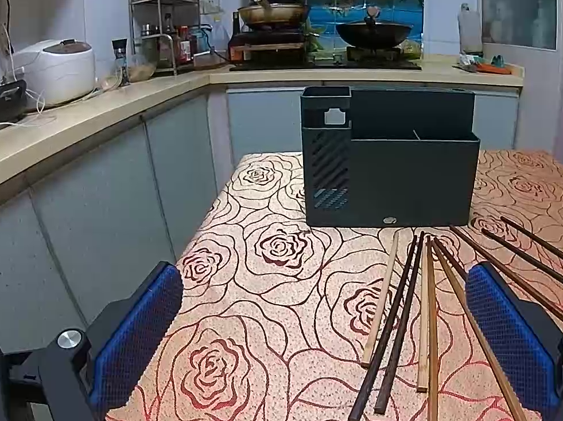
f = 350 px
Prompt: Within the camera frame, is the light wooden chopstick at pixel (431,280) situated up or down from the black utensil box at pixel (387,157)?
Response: down

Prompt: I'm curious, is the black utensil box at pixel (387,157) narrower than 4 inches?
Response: No.

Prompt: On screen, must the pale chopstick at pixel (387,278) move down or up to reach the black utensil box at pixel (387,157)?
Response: up

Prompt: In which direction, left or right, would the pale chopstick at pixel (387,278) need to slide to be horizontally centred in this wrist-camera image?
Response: left

